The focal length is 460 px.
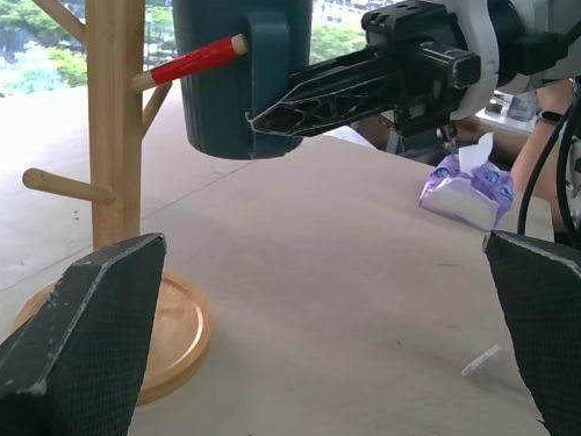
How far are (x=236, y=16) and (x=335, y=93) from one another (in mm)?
62

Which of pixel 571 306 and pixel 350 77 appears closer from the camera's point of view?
pixel 571 306

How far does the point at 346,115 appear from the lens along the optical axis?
225 mm

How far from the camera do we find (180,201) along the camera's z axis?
1.625 feet

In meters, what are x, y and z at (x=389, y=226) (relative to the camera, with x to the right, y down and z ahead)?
(0.113, 0.009, 0.523)

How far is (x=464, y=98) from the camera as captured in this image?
0.754ft

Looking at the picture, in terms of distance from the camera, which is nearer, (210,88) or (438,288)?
(210,88)

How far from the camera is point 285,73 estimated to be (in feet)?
0.72

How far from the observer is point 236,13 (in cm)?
22.2

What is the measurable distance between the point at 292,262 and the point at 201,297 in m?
0.11

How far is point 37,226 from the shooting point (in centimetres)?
40.6

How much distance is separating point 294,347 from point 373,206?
0.28m

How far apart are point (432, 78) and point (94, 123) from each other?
17.6 cm

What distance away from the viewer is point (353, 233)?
49.3cm

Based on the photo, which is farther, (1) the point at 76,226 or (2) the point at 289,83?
(1) the point at 76,226

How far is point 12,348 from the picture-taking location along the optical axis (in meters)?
0.06

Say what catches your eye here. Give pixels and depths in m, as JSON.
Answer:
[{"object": "red-marked peg", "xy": [193, 61], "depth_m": 0.222}]

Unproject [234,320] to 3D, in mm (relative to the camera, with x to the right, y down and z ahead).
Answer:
(-42, 76, 338)
